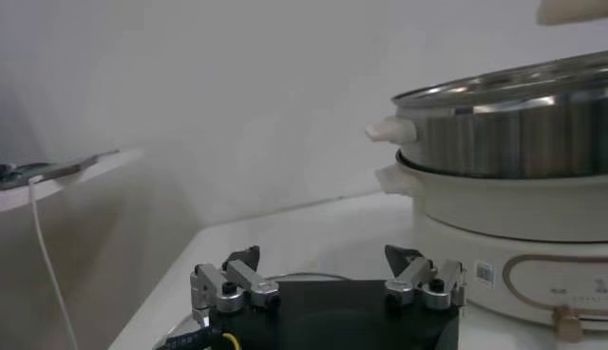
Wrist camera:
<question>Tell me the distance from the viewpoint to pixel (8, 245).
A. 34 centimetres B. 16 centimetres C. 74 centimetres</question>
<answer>C</answer>
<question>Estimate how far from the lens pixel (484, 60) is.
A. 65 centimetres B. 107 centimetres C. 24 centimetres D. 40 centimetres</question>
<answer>A</answer>
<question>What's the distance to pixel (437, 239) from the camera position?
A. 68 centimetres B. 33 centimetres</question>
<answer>B</answer>
